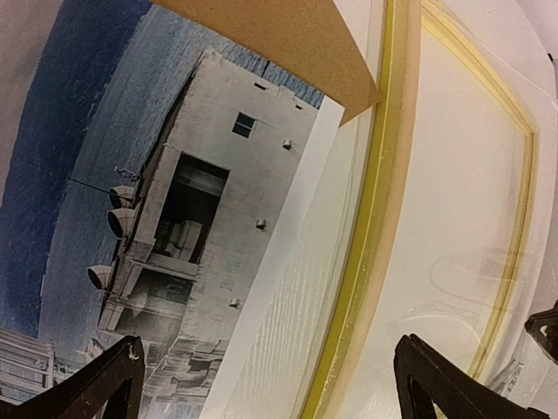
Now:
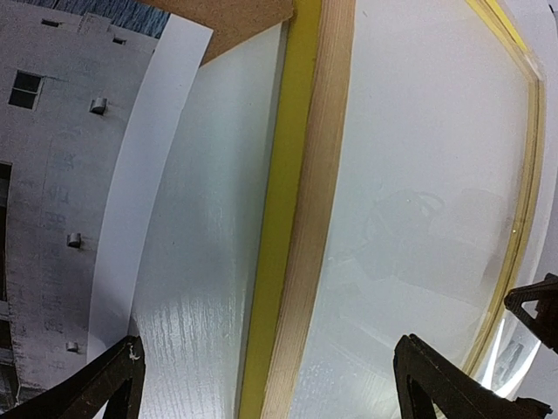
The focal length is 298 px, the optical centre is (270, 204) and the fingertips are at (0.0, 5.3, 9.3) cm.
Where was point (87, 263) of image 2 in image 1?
[265, 240]
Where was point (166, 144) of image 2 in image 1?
[319, 172]
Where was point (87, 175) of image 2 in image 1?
[276, 184]
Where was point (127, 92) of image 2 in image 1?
[302, 138]
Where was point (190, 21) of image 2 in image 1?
[333, 101]
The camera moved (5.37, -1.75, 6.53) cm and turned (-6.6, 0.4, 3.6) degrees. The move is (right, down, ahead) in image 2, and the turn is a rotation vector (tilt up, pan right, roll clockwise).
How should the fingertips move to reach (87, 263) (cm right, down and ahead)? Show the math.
Same point in image 1: (265, 240)
Lens distortion: too large to triangulate
Depth by eye: about 7.9 cm
Right of the camera: about -5.6 cm
Down from the camera: about 1.8 cm
From the fingertips = (right, down, depth) - fingertips = (-5.6, 1.8, 7.9) - (0.0, 5.3, 9.3) = (-5.6, -3.5, -1.4) cm
Between the fingers? no
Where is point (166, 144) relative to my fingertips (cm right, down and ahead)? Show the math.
Same point in image 1: (319, 172)
Lens distortion: small
Without the rotation = (319, 172) rotated by (6.6, -0.4, -3.6) degrees = (315, 134)
Parallax in x = 315 - 166 = 149 px
Pixels from centre = 315 - 270 = 45 px
Depth = (focal length * move right - pixels from centre * move ahead) / parallax = (298 * 5.37 - 45 * 6.53) / 149 = (1600.26 - 293.85) / 149 = 1306.41 / 149 = 8.8 cm
Right of the camera: about -3.2 cm
Down from the camera: about -1.9 cm
From the fingertips = (right, down, depth) - fingertips = (-3.2, -1.9, 8.8) - (0.0, 5.3, 9.3) = (-3.2, -7.2, -0.5) cm
Between the fingers? no
